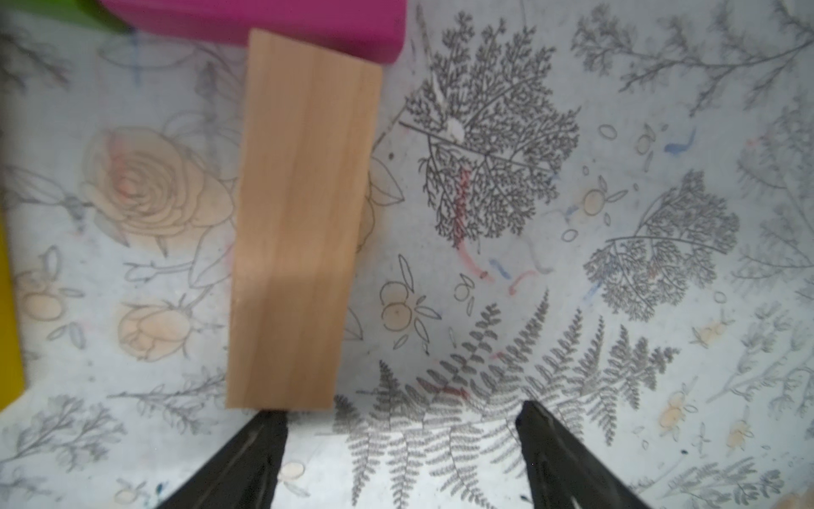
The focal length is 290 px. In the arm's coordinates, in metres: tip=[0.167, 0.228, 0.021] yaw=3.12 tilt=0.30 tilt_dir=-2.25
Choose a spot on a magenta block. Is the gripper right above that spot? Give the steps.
Magenta block: pixel (264, 17)
Spot straight below the gripper: (398, 392)
Offset right in the picture ≈ -0.032 m
Offset up in the picture ≈ 0.102 m
Picture right, in the arm's axes = (cos(yaw), sin(yaw)) = (cos(3.12), sin(3.12)) = (-1.000, 0.022)
Picture up, in the arm's axes = (-sin(yaw), cos(yaw)) = (-0.022, -1.000)
Move = offset right × picture right + offset up × picture up = -0.032 × (-1.000, 0.022) + 0.102 × (-0.022, -1.000) = (0.030, -0.103) m
Goal = tip + move = (0.167, 0.228) + (0.030, -0.103) = (0.197, 0.125) m
Length of the move = √(0.030² + (-0.103)²) = 0.107 m
Lined up (within 0.02 m)? 0.107 ≥ 0.02, so no
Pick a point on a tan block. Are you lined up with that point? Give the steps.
Tan block: pixel (304, 221)
Spot straight below the gripper: (398, 392)
Offset right in the picture ≈ -0.027 m
Offset up in the picture ≈ 0.062 m
Picture right, in the arm's axes = (cos(yaw), sin(yaw)) = (cos(3.12), sin(3.12)) = (-1.000, 0.022)
Picture up, in the arm's axes = (-sin(yaw), cos(yaw)) = (-0.022, -1.000)
Move = offset right × picture right + offset up × picture up = -0.027 × (-1.000, 0.022) + 0.062 × (-0.022, -1.000) = (0.026, -0.063) m
Goal = tip + move = (0.167, 0.228) + (0.026, -0.063) = (0.193, 0.165) m
Length of the move = √(0.026² + (-0.063)²) = 0.068 m
Lined up (within 0.02 m)? 0.068 ≥ 0.02, so no
